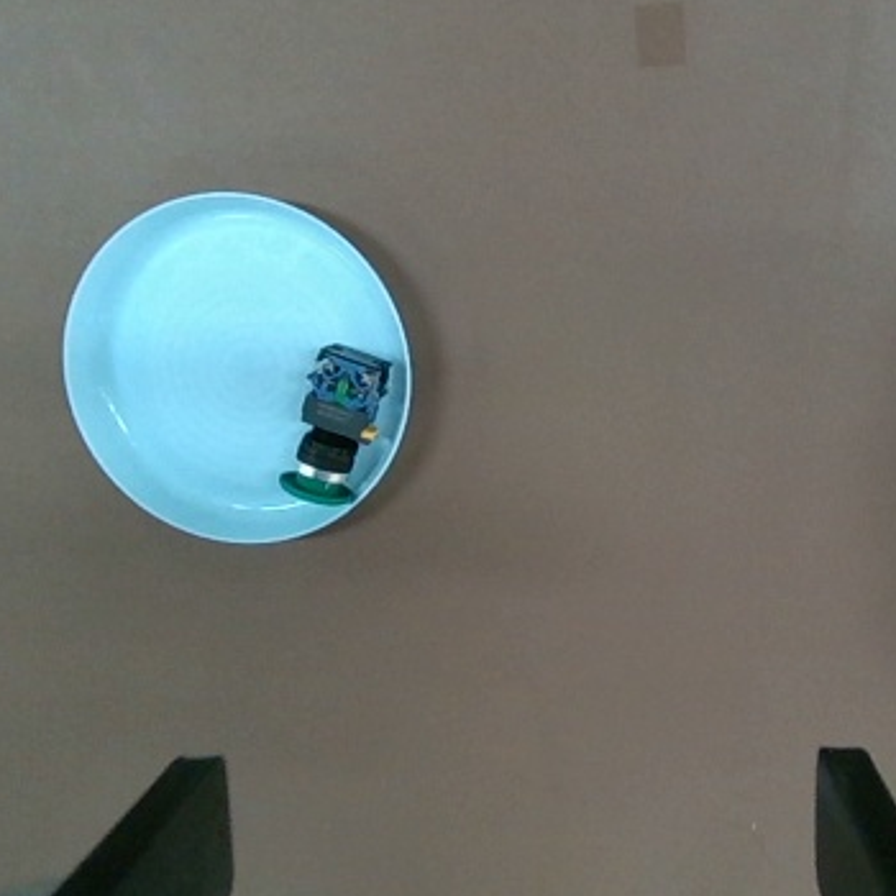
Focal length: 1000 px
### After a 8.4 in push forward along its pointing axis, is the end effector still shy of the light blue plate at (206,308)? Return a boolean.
true

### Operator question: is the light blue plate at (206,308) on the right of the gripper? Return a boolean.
false

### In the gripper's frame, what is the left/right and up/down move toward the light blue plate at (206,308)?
left: 7.7 in / up: 3.0 in

